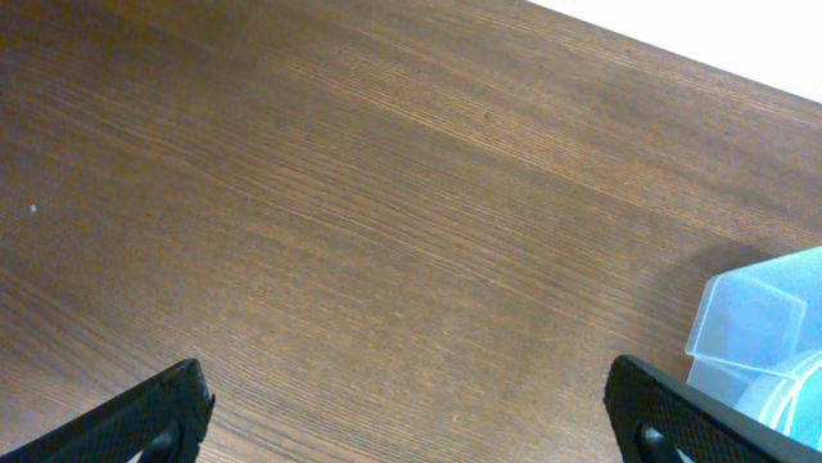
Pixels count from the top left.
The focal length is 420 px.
Q: How far must I push the gripper forward so the fingertips line up with the container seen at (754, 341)?
A: 0.169m
Q: left/right distance from the fingertips to the container
A: Right by 0.254m
